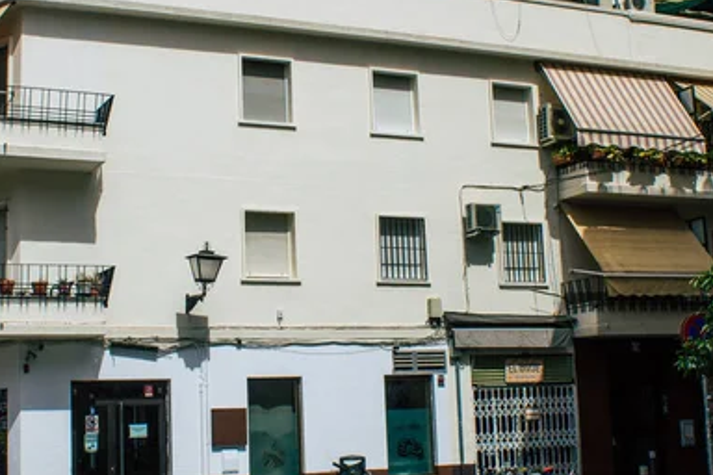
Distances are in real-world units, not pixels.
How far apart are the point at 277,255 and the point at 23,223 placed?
191 inches

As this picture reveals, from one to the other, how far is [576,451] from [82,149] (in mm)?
11804

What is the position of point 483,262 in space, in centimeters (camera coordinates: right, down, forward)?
(258, 51, 2492)

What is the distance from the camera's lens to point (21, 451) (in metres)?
20.2

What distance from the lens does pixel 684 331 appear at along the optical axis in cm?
1803

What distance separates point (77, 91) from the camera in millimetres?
21210

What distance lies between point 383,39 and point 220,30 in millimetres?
3375

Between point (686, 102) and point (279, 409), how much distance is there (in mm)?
11789

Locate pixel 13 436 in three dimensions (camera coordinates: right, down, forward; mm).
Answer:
(-5792, 3377, 20419)

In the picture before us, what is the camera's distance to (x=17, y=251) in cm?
2086

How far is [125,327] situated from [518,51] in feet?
33.7

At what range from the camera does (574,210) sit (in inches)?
1011

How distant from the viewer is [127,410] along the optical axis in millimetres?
21294

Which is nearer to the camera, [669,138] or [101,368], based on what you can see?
[101,368]

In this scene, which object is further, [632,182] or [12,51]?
[632,182]

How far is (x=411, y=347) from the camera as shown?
23.8 m

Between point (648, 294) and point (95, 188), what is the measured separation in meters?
11.2

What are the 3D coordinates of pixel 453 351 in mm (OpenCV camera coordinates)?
(1917, 2250, 24187)

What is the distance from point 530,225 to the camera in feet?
83.9

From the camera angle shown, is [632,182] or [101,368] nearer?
[101,368]

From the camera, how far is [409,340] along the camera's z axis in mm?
23811
